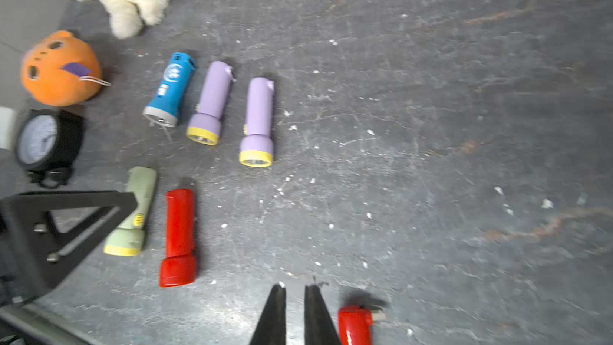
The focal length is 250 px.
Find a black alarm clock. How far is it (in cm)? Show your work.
Pixel: (49, 138)
Edges: (35, 183), (59, 110)
Size in the image = √((59 − 35)² + (183 − 110)²) = 77 px
Real size ≈ 13.6 cm
Depth = focal length × real size ÷ size in the image = 250 × 13.6 ÷ 77 = 44.2 cm
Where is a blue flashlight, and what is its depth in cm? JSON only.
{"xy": [161, 110], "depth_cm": 38.4}
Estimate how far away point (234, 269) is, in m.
0.347
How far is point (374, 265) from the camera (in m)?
0.308
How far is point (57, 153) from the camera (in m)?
0.431
